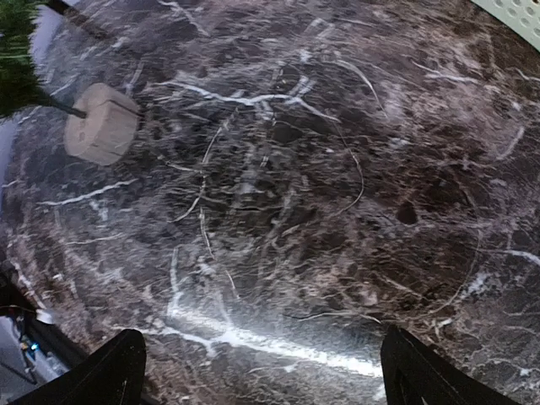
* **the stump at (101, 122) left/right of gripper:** left
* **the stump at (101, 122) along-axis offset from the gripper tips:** 223 millimeters
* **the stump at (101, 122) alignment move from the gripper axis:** left by 177 millimeters / up by 48 millimeters
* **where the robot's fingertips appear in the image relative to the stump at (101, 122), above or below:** below
